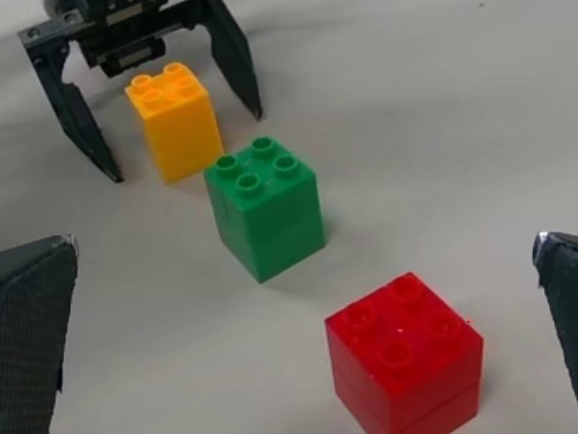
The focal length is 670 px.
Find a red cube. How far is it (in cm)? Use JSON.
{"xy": [405, 365], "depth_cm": 16.3}
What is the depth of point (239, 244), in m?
0.242
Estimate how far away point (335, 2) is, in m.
0.400
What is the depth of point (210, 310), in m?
0.236
